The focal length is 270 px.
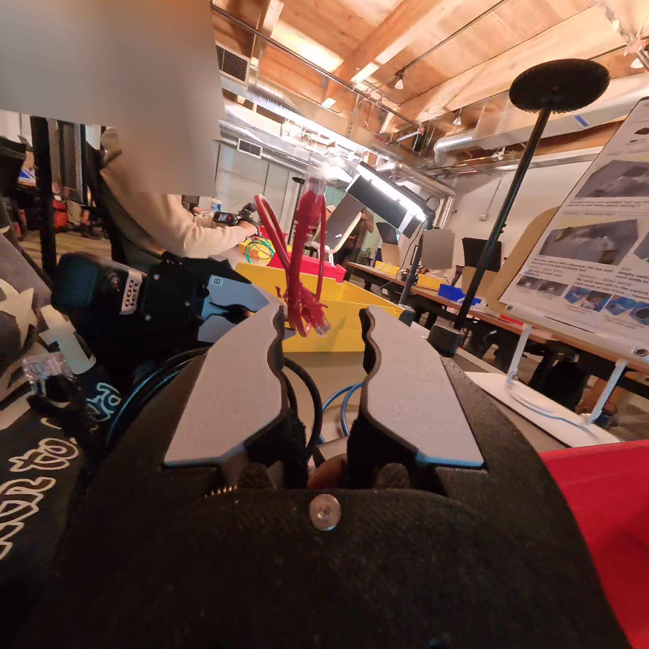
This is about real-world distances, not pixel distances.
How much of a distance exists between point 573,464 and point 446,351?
53.1cm

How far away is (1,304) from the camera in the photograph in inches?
7.29

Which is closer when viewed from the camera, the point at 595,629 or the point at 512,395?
the point at 595,629

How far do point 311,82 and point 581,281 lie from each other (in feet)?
18.519

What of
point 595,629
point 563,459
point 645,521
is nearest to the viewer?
point 595,629

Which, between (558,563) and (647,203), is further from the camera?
(647,203)

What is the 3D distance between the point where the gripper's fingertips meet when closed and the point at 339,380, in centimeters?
28.2

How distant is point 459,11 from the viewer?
278.3cm

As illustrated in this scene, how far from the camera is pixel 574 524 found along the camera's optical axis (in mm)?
52

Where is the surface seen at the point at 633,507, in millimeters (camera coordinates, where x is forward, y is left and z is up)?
(249, -283, -167)

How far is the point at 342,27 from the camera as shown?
3382 mm

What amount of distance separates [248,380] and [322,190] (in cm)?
12.5

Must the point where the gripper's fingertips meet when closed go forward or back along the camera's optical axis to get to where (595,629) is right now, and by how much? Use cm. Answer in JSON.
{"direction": "back", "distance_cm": 10.4}

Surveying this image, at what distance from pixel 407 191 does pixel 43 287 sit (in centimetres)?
91.5

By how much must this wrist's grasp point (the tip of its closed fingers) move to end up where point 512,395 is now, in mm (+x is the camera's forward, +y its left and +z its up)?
(378, -361, -145)

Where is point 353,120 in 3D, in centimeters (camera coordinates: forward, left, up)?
(476.2, -50.5, 357.3)

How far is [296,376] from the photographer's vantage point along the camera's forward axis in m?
0.386

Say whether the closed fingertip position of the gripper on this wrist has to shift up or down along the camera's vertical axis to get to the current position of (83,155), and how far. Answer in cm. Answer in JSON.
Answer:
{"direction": "up", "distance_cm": 31.0}

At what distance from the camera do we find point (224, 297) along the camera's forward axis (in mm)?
254

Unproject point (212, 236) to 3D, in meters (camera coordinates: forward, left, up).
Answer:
(0.909, 0.373, 0.294)

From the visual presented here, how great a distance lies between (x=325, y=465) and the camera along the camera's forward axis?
0.618 feet

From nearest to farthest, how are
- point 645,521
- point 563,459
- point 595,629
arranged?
point 595,629
point 563,459
point 645,521

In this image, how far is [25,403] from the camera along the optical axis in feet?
0.665

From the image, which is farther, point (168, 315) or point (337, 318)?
point (337, 318)

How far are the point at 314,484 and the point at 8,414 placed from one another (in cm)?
21.8

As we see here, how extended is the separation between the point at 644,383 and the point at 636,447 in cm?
165.4

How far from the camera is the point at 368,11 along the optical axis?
120.63 inches
